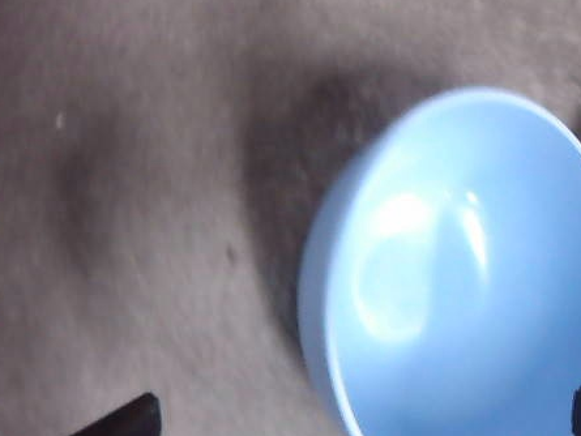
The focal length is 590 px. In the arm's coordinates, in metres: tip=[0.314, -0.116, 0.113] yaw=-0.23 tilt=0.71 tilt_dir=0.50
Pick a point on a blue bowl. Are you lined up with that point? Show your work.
Blue bowl: pixel (461, 295)
Going straight down, the gripper lands at: (229, 374)
Offset right in the image ≈ 0.099 m
Offset up in the image ≈ 0.028 m
Image right, in the arm's axes = (cos(yaw), sin(yaw)) = (cos(-0.23), sin(-0.23)) = (0.974, -0.228)
Image up, in the arm's axes = (-sin(yaw), cos(yaw)) = (0.228, 0.974)
Move = offset right * image right + offset up * image up = 0.099 * (0.974, -0.228) + 0.028 * (0.228, 0.974) = (0.103, 0.005) m
Target = tip + move = (0.314, -0.116) + (0.103, 0.005) = (0.417, -0.111) m
Distance to move = sqrt(0.103^2 + 0.005^2) = 0.103 m
Lined up (within 0.02 m)? 0.103 >= 0.02, so no
